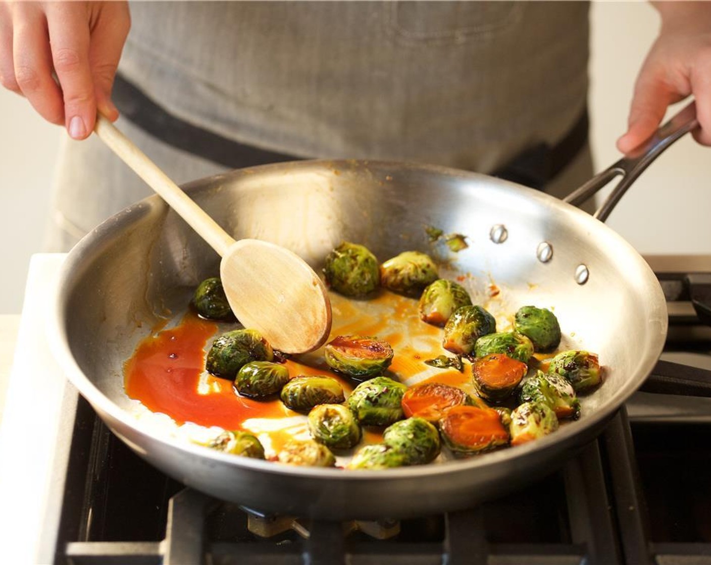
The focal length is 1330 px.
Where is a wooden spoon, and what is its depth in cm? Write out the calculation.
Location: (243, 264)
Opposite edges: (96, 121), (324, 340)
Span in pixels = √((324 − 96)² + (340 − 121)²) = 316 px
Actual span ≈ 16.1 cm
Distance from the camera = focal length × actual span ÷ span in pixels = 1330 × 16.1 ÷ 316 = 67.8 cm
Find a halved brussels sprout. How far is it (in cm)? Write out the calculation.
Location: (432, 400)
Opposite edges: (402, 403), (470, 396)
Span in pixels = √((470 − 402)² + (403 − 396)²) = 68 px
Actual span ≈ 3.2 cm
Distance from the camera = focal length × actual span ÷ span in pixels = 1330 × 3.2 ÷ 68 = 62.6 cm
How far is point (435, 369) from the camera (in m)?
0.68
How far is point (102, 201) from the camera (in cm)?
88.6
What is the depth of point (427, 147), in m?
0.86
